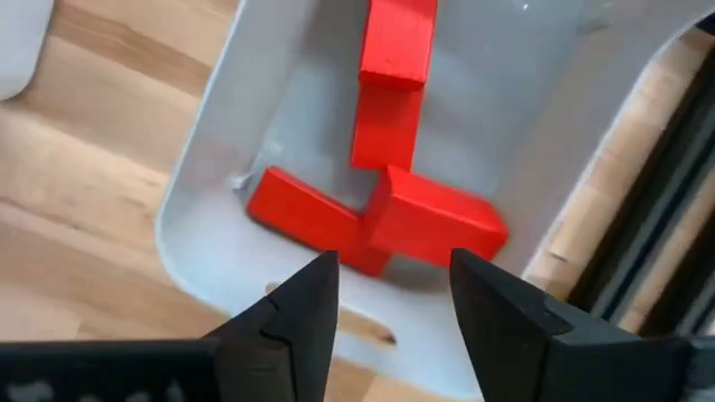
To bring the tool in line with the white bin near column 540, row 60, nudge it right.
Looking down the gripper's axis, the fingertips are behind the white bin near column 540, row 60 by 11 centimetres.
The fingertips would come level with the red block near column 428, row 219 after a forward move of 5 centimetres.
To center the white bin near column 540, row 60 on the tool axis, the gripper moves 8 centimetres to the right and 6 centimetres up.
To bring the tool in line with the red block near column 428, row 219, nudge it right.
